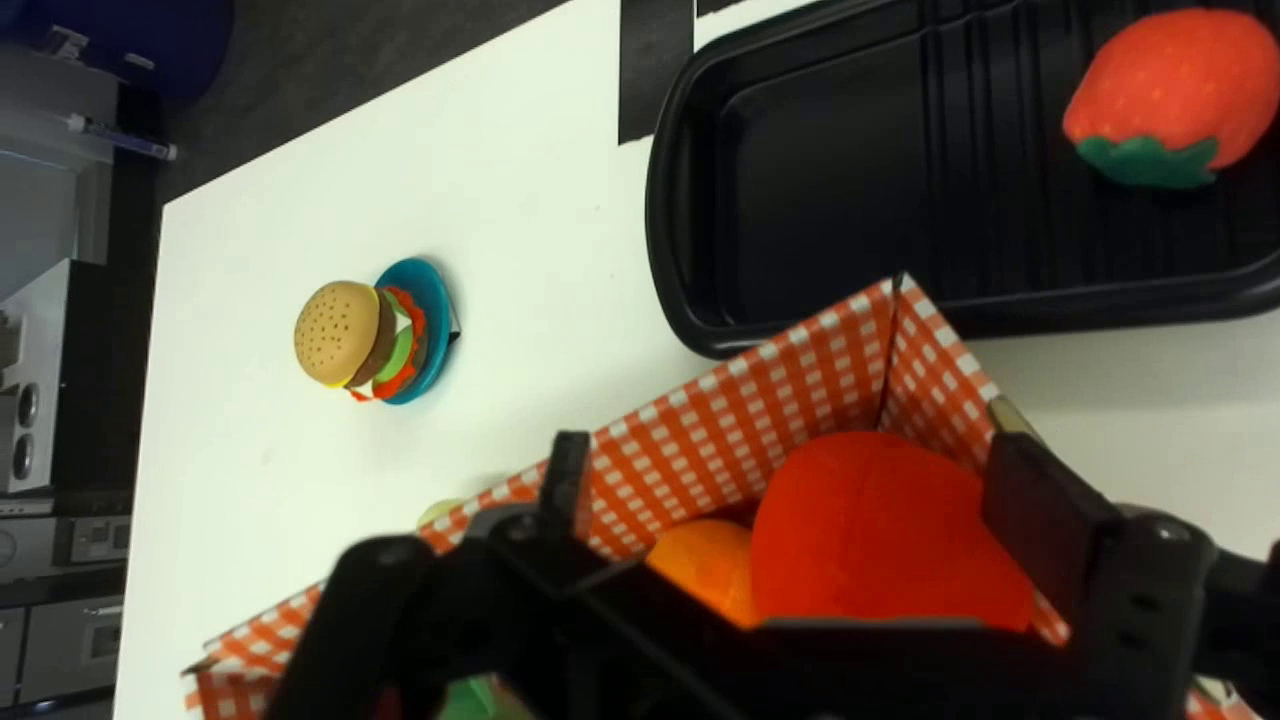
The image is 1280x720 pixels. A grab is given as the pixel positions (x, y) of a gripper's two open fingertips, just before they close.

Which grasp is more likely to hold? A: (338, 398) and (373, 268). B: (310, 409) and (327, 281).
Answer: A

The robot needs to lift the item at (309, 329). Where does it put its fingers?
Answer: [[357, 405], [377, 272]]

